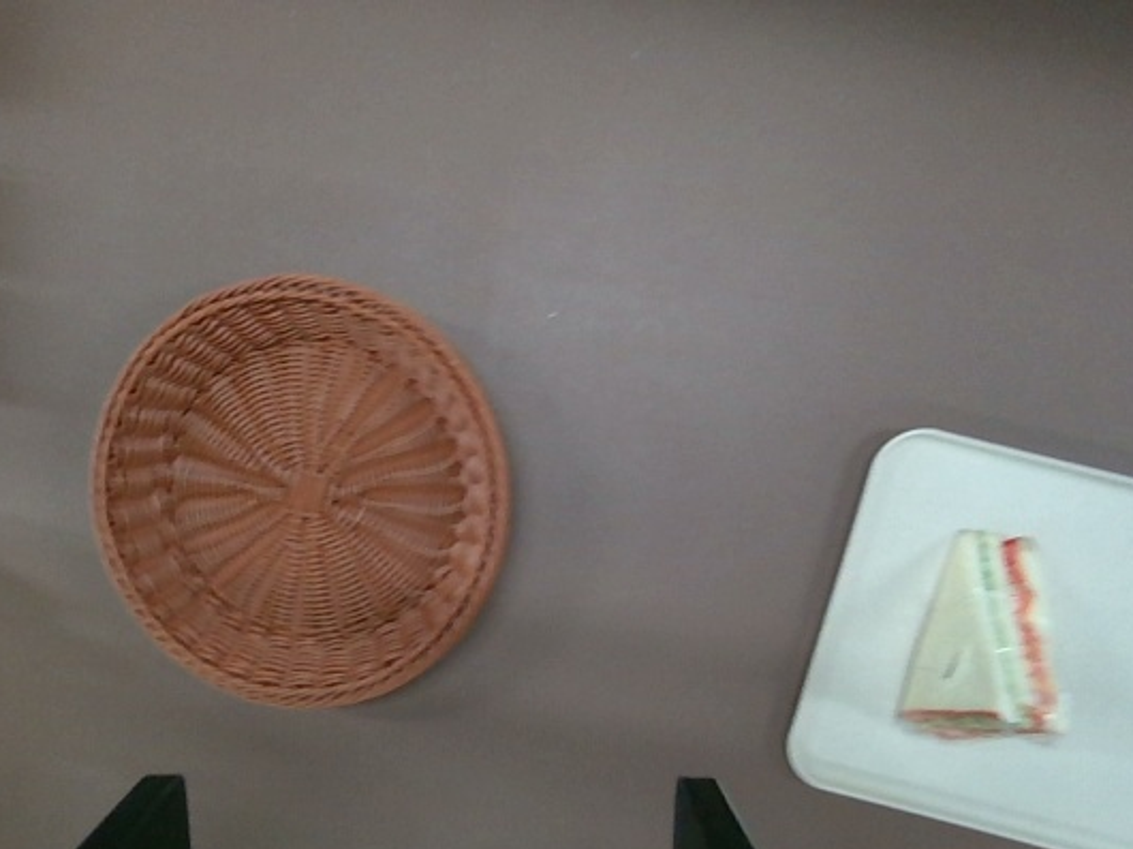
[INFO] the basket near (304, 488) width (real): 294 mm
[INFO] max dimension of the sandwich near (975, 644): 145 mm
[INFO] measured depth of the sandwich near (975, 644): 576 mm
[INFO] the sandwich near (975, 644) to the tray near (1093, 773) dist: 127 mm
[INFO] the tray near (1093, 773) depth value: 583 mm
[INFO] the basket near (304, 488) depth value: 604 mm
